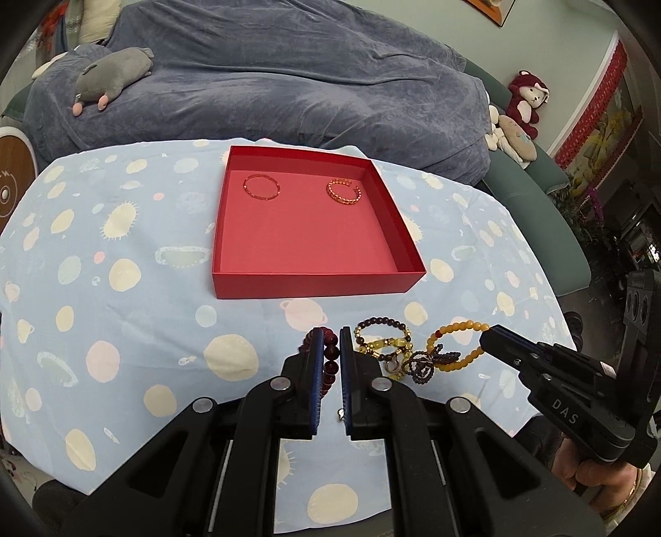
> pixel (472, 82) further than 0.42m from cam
Yes
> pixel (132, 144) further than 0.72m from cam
No
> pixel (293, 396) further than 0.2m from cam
No
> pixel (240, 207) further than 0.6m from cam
No
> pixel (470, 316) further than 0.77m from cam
No
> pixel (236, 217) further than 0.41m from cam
No
